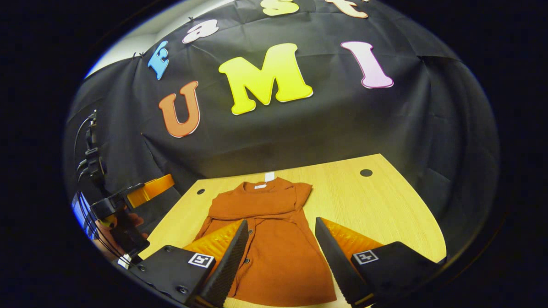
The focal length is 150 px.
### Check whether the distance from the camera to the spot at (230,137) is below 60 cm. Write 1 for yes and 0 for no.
0

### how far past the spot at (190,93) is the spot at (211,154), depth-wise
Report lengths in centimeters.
By about 15.9 cm.

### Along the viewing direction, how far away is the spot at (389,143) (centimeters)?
Roughly 59.1 cm.

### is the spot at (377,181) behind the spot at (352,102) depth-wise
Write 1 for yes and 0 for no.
0

